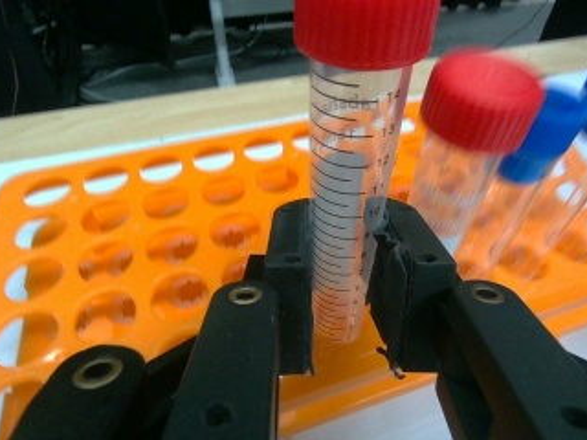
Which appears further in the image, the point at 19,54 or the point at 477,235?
the point at 19,54

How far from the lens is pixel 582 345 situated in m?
0.163

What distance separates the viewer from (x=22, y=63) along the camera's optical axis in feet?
3.765

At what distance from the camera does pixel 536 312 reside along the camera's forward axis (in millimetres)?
127

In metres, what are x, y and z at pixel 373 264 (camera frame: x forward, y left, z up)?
(0.085, -0.017, -0.010)

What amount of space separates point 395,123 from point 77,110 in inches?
13.52

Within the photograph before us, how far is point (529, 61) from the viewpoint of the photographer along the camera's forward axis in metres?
0.395

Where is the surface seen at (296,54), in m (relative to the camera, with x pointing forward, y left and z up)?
(1.801, -0.014, 0.751)

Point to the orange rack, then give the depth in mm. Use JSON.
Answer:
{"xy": [143, 239], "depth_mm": 144}

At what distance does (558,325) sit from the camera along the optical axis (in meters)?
0.147

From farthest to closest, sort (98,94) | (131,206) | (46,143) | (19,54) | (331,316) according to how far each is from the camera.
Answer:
(98,94) > (19,54) > (46,143) > (131,206) > (331,316)

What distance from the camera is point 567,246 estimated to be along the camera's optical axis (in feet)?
0.456

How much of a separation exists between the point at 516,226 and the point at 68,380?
107 millimetres

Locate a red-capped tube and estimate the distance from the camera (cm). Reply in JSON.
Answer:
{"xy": [353, 173], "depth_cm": 6.7}

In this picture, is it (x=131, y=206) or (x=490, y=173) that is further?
(x=131, y=206)

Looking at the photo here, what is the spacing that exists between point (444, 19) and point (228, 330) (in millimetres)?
2409

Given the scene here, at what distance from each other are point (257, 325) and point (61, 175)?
14.4 cm

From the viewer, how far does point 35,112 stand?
123.7 centimetres

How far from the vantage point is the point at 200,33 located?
1.980m
